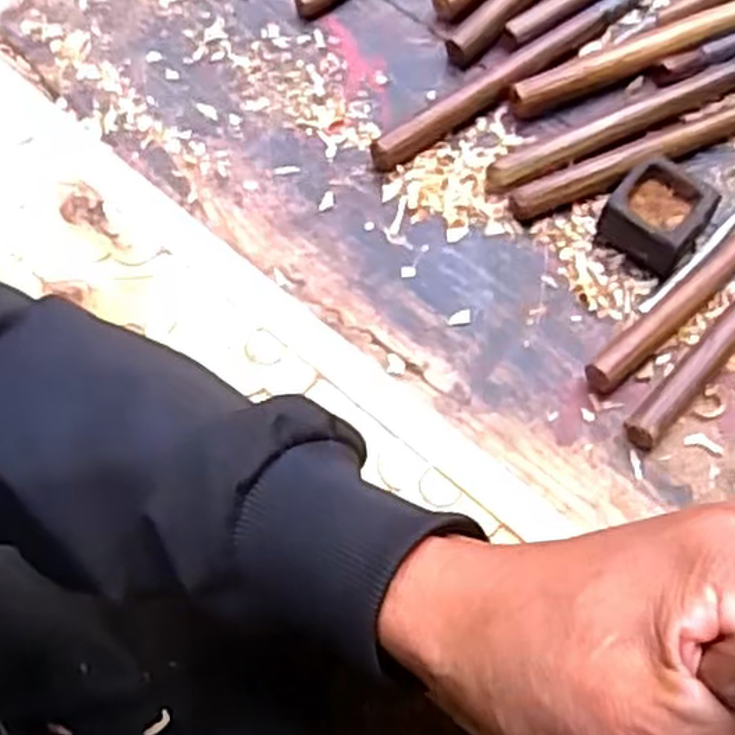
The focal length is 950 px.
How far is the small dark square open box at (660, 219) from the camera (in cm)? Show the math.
Opposite edges: (684, 169), (628, 260)
Physical span ≈ 5.6 cm
Span in pixels = √((684 − 628)² + (260 − 169)²) = 107 px
Depth = focal length × physical span ÷ span in pixels = 950 × 5.6 ÷ 107 = 49.7 cm
